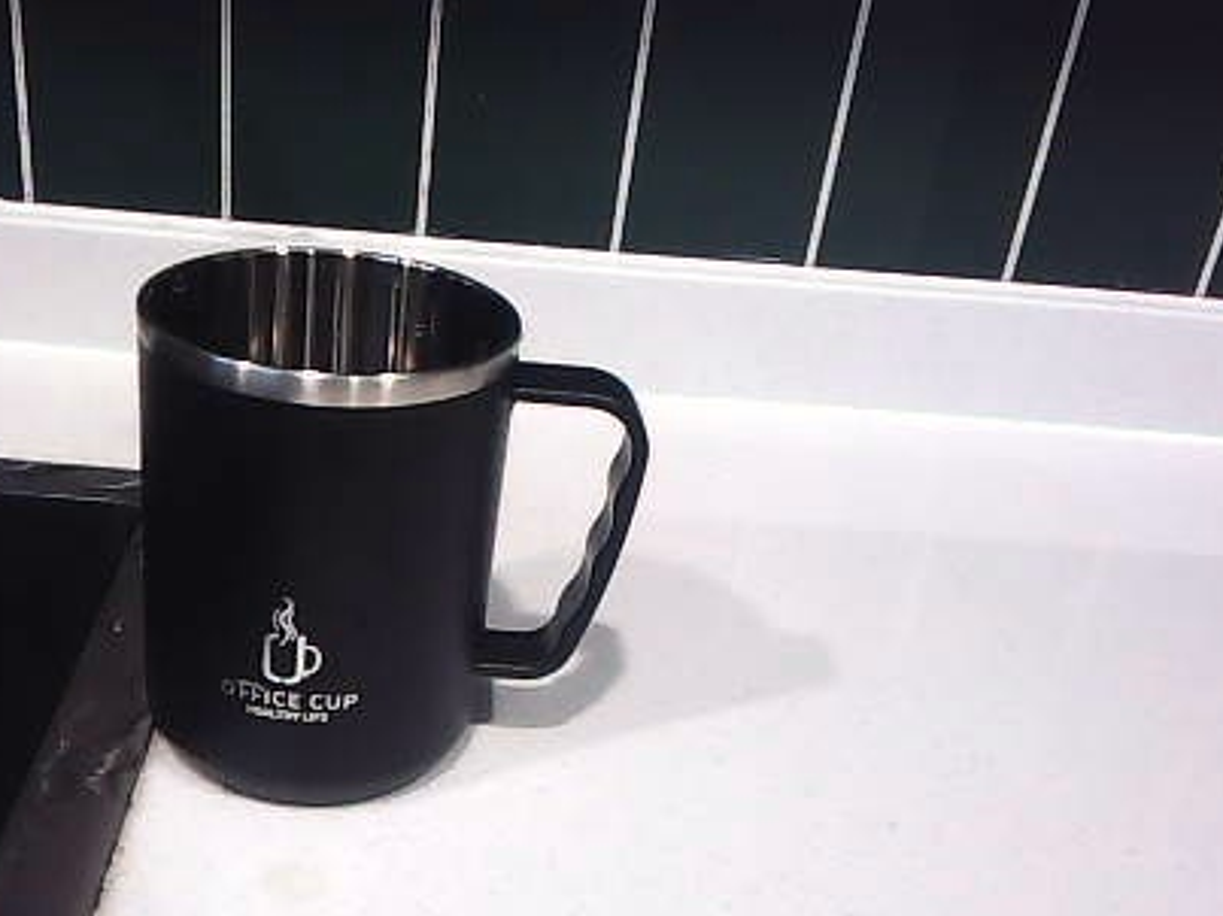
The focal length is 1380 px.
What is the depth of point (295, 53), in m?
0.509
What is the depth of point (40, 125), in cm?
52.5
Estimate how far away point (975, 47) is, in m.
0.500
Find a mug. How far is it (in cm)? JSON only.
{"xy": [326, 389], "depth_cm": 27.1}
